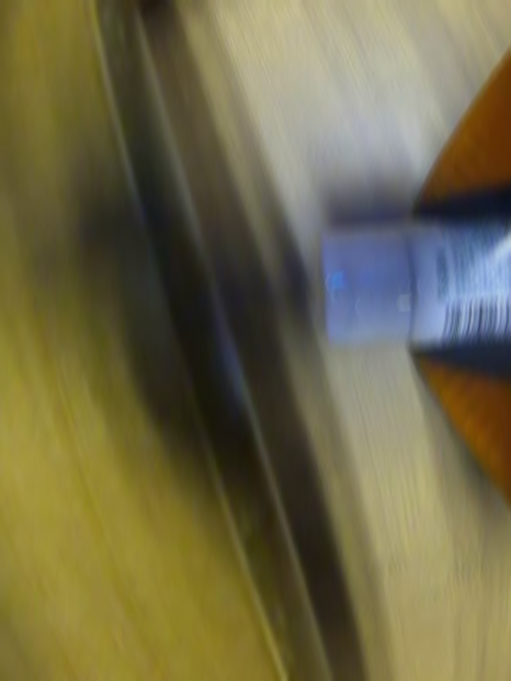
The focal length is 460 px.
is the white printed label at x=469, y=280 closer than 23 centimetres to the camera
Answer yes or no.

yes

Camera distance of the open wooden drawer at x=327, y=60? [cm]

14.5

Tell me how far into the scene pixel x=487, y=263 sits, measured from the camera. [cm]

10.8

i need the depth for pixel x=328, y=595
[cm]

16.5

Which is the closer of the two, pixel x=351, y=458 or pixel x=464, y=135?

pixel x=464, y=135

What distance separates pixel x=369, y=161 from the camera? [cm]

14.7

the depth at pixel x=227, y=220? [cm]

15.9

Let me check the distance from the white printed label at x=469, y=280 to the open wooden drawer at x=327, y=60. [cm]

10.0

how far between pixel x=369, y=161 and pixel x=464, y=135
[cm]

5.2

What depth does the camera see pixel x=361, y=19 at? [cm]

14.0

